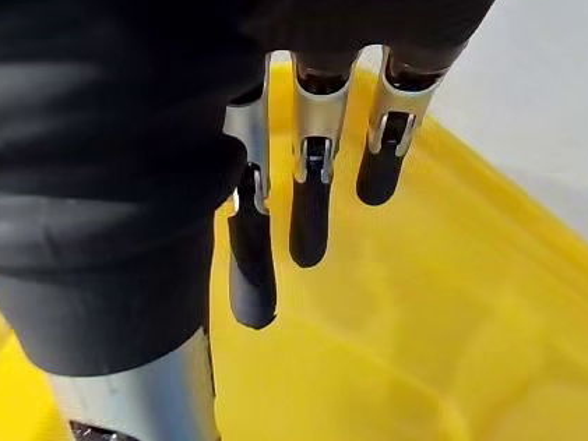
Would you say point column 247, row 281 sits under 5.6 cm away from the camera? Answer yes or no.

no

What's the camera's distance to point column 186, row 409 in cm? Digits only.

6.3

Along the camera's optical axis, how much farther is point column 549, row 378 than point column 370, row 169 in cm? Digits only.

4.0

